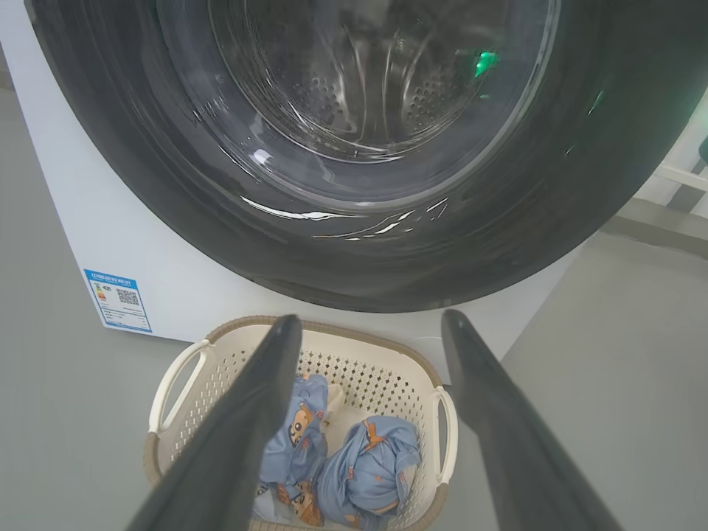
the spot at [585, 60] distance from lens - 0.267 m
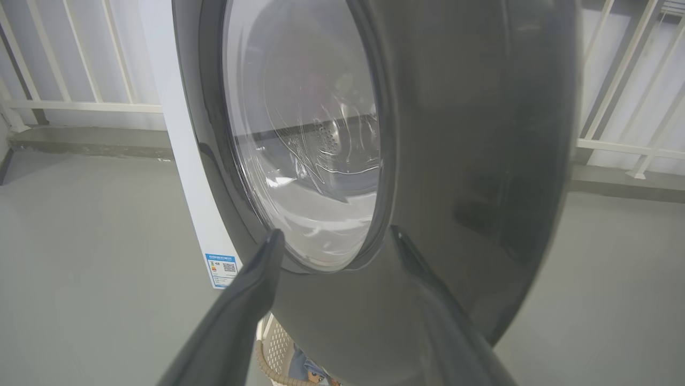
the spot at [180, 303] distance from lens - 0.638 m
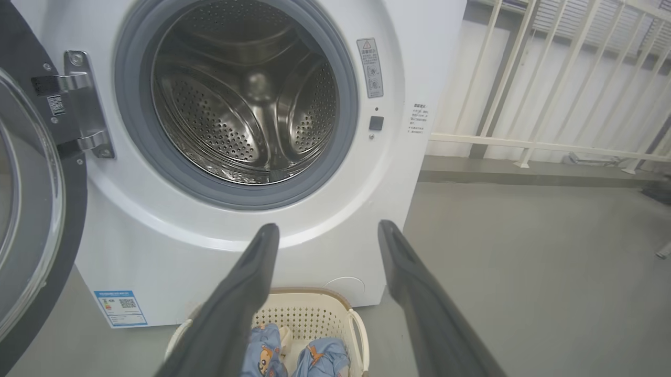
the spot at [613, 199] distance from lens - 1.534 m
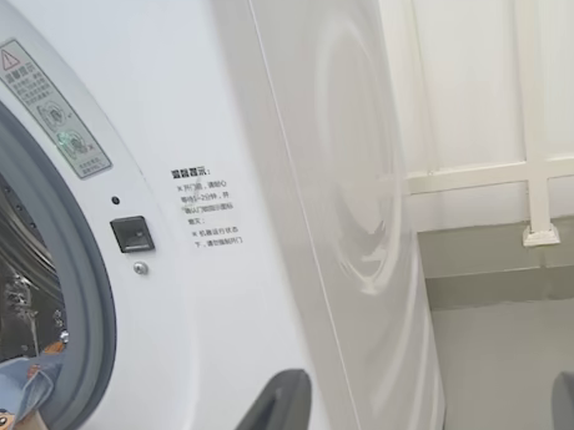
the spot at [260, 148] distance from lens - 0.362 m
